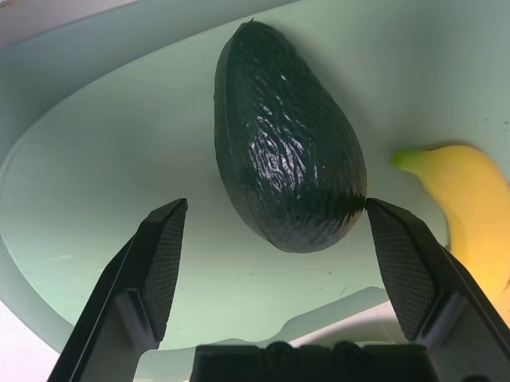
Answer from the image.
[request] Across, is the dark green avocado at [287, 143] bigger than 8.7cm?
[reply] No
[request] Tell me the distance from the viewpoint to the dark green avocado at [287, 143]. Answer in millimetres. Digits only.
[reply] 107
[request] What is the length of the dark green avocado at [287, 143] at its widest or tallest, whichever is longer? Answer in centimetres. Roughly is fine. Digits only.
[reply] 9
